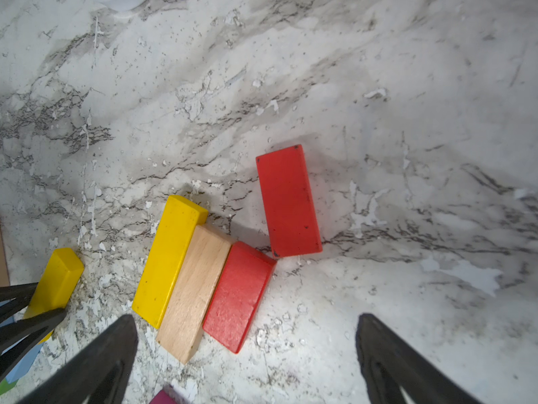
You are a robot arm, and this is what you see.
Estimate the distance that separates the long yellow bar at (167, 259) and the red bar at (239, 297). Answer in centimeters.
Approx. 6.0 cm
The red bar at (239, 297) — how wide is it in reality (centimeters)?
Approx. 3.1 cm
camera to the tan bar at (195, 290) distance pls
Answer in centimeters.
Approx. 16.0 cm
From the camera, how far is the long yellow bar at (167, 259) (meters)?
Approx. 0.168 m
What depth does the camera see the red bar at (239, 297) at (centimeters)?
Approx. 14.9 cm
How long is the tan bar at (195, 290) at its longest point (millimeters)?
Approx. 93 mm
